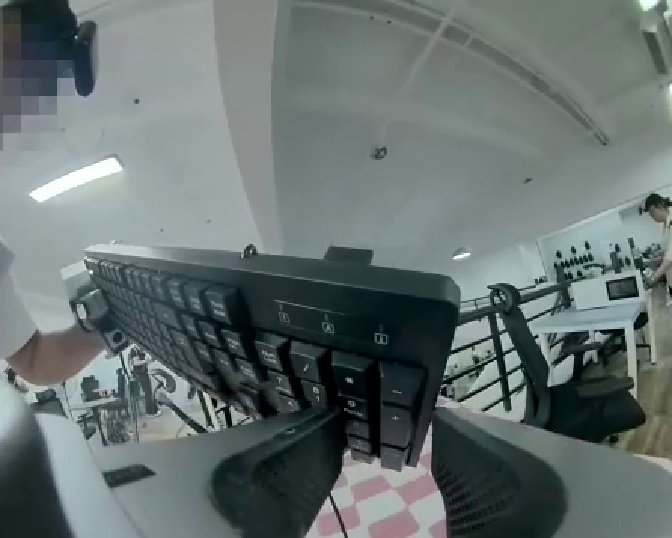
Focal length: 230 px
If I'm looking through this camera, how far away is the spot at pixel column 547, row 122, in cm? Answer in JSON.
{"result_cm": 238.7}
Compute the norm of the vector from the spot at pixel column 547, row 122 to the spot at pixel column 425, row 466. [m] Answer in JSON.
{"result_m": 4.711}
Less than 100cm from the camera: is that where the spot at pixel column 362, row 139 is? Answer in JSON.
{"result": false}
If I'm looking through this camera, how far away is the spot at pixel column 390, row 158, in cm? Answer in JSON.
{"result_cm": 302.2}
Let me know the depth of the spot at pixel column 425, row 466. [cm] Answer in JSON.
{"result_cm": 39.3}
